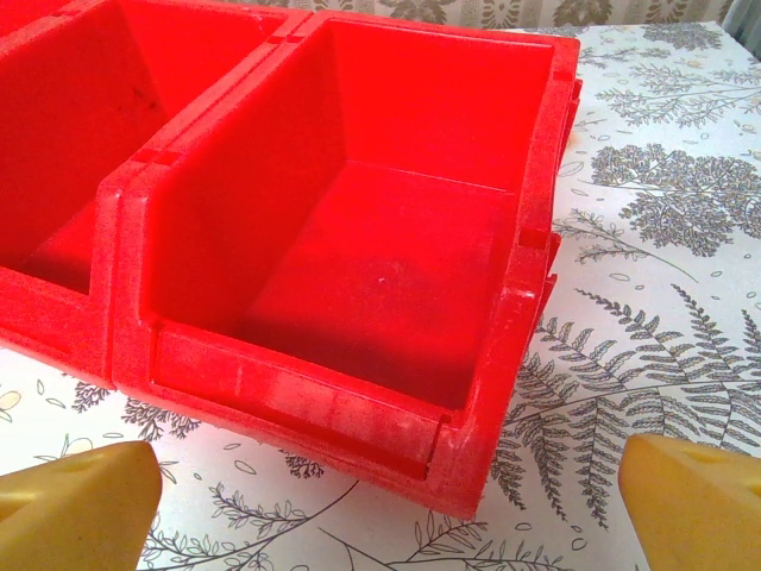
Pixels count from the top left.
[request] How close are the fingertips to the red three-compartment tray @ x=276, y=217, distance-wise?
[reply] 139 millimetres
